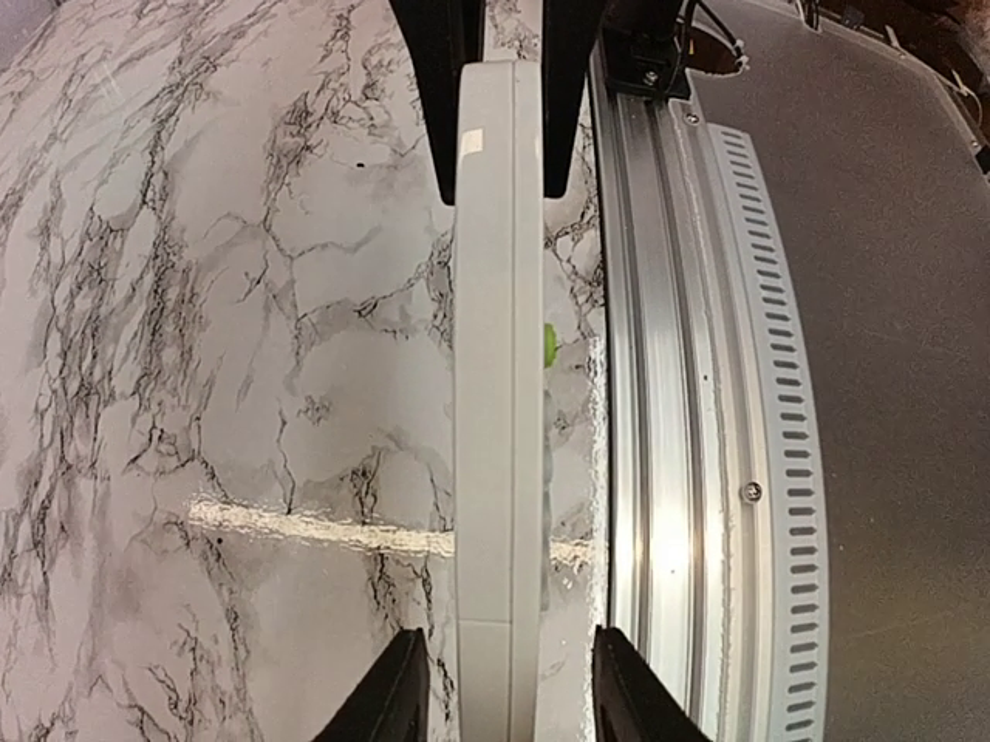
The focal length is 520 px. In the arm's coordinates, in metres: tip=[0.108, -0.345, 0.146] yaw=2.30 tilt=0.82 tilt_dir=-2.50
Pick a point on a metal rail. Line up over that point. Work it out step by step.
Metal rail: at (681, 402)
Going straight down, the gripper lands at: (509, 653)
Error right in the image ≈ 0.104 m
Error up in the image ≈ 0.104 m
Image right, in the arm's axes = (cos(yaw), sin(yaw)) = (cos(2.30), sin(2.30)) = (-0.666, 0.746)
Image up, in the arm's axes = (-sin(yaw), cos(yaw)) = (-0.746, -0.666)
Move = error right · image right + error up · image up = 0.104 · (-0.666, 0.746) + 0.104 · (-0.746, -0.666) = (-0.147, 0.008) m
Goal = tip + move = (0.108, -0.345) + (-0.147, 0.008) = (-0.039, -0.337) m
Distance to move = √((-0.147)² + 0.008²) = 0.147 m
Lined up before moving (within 0.02 m)? 0.147 ≥ 0.02, so no
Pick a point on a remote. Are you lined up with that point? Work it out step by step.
Remote: at (498, 356)
Going straight down, the gripper lands at: (509, 653)
Error right in the image ≈ -0.004 m
Error up in the image ≈ 0.048 m
Image right, in the arm's axes = (cos(yaw), sin(yaw)) = (cos(2.30), sin(2.30)) = (-0.666, 0.746)
Image up, in the arm's axes = (-sin(yaw), cos(yaw)) = (-0.746, -0.666)
Move = error right · image right + error up · image up = -0.004 · (-0.666, 0.746) + 0.048 · (-0.746, -0.666) = (-0.033, -0.035) m
Goal = tip + move = (0.108, -0.345) + (-0.033, -0.035) = (0.075, -0.380) m
Distance to move = √((-0.033)² + (-0.035)²) = 0.048 m
Lined up (within 0.02 m)? 0.048 ≥ 0.02, so no
